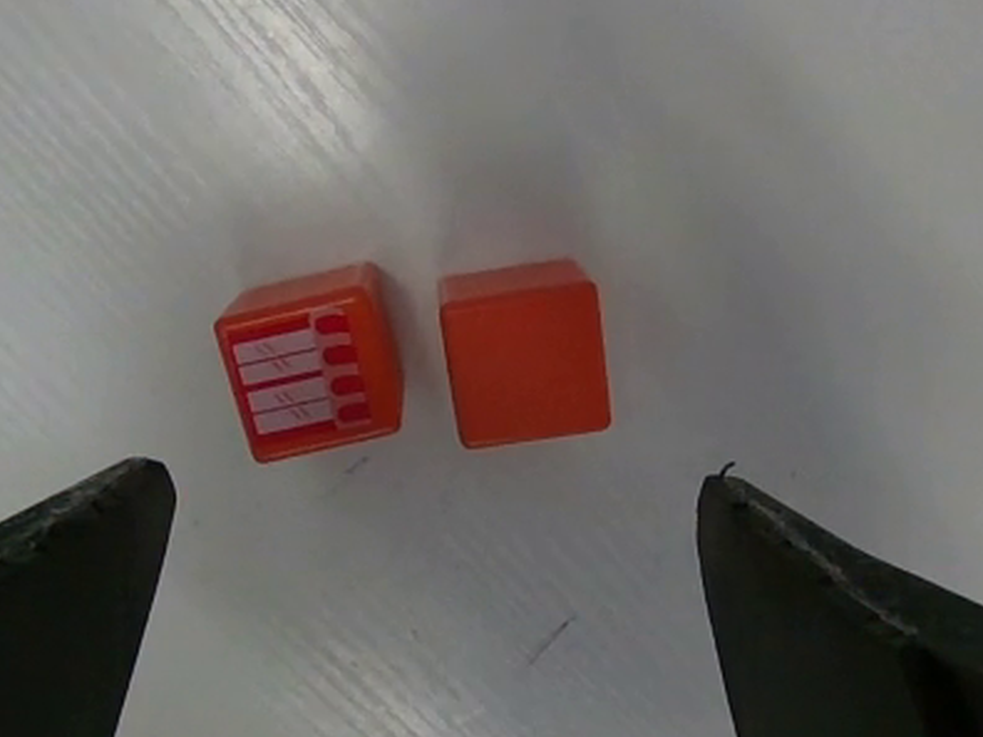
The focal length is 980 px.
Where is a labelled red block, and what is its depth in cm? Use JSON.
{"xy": [304, 346], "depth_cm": 18.2}
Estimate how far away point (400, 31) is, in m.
0.196
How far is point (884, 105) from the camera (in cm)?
20.4
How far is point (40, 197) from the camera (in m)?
0.202
